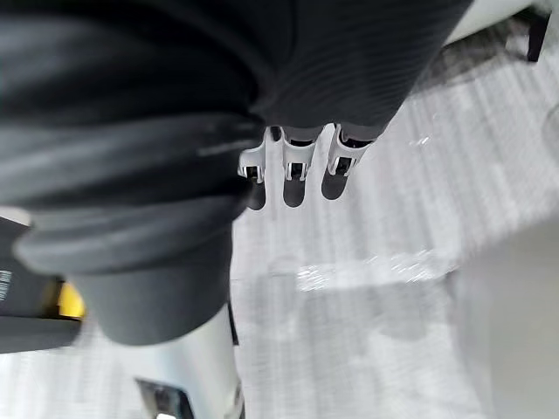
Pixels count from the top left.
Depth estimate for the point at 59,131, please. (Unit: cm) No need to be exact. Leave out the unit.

4

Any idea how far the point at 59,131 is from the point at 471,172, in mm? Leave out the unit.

654

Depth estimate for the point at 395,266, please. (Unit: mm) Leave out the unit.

522

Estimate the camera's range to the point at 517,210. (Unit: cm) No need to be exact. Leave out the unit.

48

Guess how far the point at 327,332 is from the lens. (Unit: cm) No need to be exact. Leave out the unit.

53

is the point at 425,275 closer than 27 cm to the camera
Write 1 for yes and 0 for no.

0

